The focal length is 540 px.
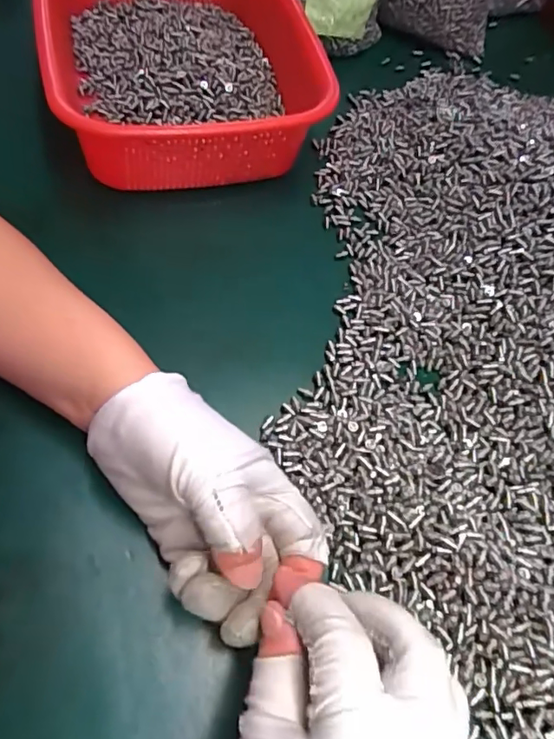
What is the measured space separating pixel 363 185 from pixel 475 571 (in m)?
0.287

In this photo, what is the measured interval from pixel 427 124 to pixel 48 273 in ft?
1.070

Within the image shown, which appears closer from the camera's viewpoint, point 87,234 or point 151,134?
point 151,134

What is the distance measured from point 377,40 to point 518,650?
53.8cm

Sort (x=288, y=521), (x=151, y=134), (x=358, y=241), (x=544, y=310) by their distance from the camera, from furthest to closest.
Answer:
(x=358, y=241) > (x=544, y=310) > (x=151, y=134) > (x=288, y=521)

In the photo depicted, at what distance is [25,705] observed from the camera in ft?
0.806

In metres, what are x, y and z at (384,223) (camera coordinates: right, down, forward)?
(0.082, -0.114, 0.414)

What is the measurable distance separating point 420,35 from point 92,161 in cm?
37.1

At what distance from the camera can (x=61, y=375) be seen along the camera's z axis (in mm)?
259

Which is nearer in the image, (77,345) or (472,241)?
(77,345)

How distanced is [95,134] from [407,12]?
367 mm

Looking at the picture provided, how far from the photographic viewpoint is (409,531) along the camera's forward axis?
0.963ft

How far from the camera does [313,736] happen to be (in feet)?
0.596

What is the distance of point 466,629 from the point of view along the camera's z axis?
28.2cm

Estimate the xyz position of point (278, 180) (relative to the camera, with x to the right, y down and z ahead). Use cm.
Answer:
(0.1, -15.1, 41.9)

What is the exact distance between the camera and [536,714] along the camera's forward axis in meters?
0.272

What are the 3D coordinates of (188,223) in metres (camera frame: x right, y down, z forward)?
(-0.067, -0.110, 0.393)

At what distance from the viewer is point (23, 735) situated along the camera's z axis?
24.1 cm

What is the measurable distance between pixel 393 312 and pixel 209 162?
0.551 ft

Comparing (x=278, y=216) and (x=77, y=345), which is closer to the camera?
(x=77, y=345)

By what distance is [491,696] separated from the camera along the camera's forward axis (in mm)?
275

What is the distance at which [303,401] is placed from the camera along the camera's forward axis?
333 millimetres

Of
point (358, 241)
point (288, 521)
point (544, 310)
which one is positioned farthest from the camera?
point (358, 241)
